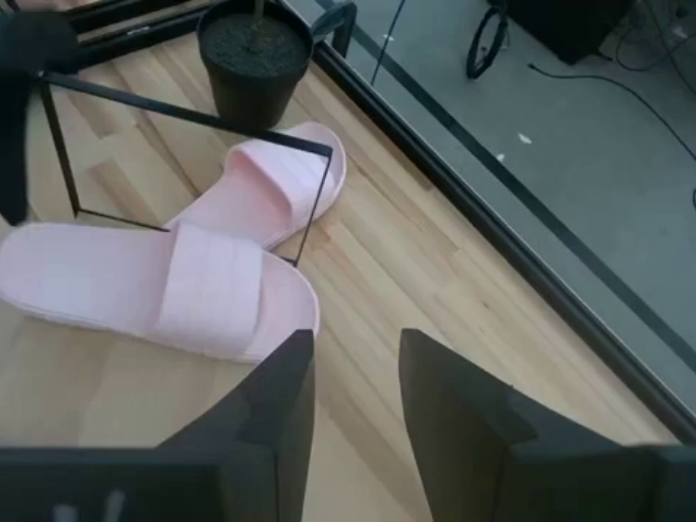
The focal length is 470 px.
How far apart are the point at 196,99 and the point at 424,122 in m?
1.455

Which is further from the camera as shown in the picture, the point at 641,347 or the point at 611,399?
the point at 641,347

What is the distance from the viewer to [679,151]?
85.80 inches

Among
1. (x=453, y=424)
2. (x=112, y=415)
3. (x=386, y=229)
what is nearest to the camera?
(x=453, y=424)

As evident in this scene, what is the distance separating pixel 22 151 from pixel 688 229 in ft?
7.595

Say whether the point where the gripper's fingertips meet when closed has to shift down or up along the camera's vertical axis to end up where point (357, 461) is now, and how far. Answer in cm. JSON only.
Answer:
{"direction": "down", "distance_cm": 15.7}

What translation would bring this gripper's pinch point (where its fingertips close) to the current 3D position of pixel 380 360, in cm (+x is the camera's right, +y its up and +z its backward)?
(2.7, -7.8, -35.1)

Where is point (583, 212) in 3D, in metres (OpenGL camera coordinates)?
(0.904, 0.187, -1.863)

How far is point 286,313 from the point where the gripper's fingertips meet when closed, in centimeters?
28.5

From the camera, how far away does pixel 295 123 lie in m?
0.574

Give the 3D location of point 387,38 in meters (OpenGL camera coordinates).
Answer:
(0.171, 0.977, -2.073)

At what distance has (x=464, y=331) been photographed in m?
0.499

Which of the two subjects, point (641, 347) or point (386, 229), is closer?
point (386, 229)

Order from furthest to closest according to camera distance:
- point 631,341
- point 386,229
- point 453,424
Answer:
1. point 631,341
2. point 386,229
3. point 453,424

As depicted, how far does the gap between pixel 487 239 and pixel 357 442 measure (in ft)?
0.924

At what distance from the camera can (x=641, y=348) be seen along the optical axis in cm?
164.2

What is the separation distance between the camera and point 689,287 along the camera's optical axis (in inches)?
71.96

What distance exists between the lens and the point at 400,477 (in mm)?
415

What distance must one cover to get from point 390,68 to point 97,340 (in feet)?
6.161

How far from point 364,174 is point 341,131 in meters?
0.069

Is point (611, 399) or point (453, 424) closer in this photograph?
point (453, 424)

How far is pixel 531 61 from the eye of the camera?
223.8 cm

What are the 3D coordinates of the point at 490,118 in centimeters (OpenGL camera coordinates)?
(58.8, 59.3, -198.7)

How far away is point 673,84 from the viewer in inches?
95.01

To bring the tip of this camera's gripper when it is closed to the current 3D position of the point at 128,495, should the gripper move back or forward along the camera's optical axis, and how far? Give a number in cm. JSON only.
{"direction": "back", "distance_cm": 7.6}

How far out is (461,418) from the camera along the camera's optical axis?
0.241 feet

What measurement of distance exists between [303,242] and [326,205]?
4.8cm
